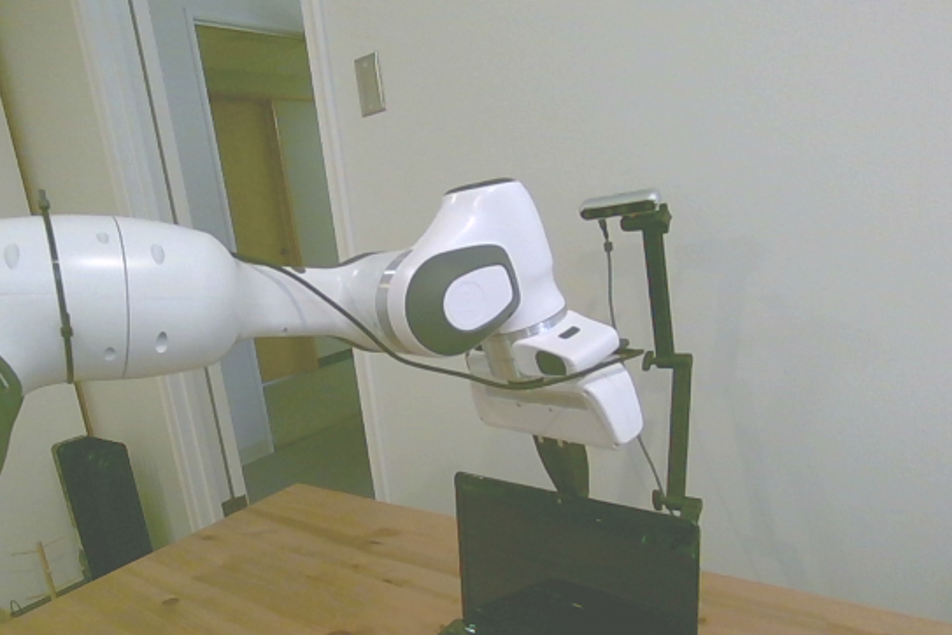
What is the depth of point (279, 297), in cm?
60.2
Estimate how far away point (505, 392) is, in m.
0.71
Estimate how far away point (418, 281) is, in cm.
55.2
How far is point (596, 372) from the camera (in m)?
0.60
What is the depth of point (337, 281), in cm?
64.1
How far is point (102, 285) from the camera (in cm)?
42.0
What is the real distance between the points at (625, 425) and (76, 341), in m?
0.44
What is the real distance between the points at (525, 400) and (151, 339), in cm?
37.7
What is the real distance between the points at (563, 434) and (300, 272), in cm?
28.9
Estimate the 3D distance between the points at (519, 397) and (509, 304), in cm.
14.0
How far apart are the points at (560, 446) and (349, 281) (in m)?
0.26
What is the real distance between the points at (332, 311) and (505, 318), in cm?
16.1
